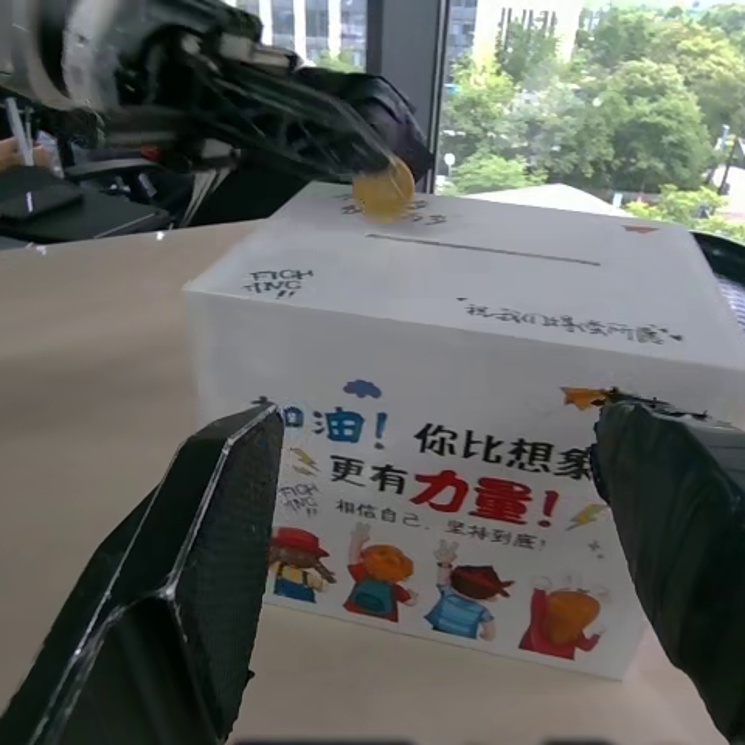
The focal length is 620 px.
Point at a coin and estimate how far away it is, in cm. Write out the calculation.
Location: (385, 190)
Edges: (361, 207), (413, 177)
Span in the image = sqrt((413 - 361)^2 + (207 - 177)^2) = 60 px
Physical span: about 2.4 cm
Distance from the camera = focal length * physical span / span in the image = 620 * 2.4 / 60 = 24.8 cm
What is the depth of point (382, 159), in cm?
23.2
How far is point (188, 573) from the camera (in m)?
0.062
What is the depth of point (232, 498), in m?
0.075
